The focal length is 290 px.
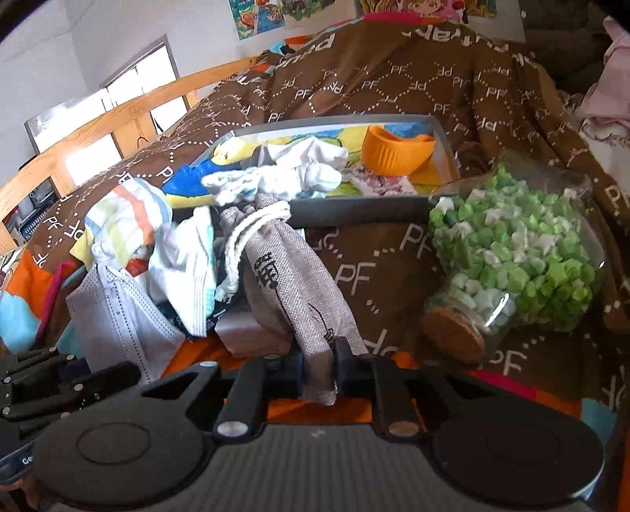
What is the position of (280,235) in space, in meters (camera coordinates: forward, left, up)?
(0.146, 0.019, 0.019)

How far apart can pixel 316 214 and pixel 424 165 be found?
15.4cm

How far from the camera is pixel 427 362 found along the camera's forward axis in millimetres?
159

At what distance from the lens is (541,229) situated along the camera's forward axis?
0.15 m

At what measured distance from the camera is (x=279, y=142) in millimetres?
453

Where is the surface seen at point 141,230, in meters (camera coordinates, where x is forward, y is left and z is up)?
(0.188, 0.132, 0.033)

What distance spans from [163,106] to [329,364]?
2.864 ft

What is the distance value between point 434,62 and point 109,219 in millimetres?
628

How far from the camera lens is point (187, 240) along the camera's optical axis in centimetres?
16.9

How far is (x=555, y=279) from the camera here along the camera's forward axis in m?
0.13

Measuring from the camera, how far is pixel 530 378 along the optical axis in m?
0.13

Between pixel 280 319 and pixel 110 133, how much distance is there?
68.7 centimetres

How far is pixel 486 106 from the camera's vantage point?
329 millimetres

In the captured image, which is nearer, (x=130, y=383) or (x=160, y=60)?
(x=130, y=383)

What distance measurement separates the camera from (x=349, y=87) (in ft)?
1.61

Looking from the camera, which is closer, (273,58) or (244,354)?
(244,354)

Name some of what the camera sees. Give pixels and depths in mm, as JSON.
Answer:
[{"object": "linen pouch", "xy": [291, 282], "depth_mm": 133}, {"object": "tray", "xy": [354, 208], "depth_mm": 245}]

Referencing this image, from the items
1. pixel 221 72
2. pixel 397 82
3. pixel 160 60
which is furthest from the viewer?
pixel 160 60
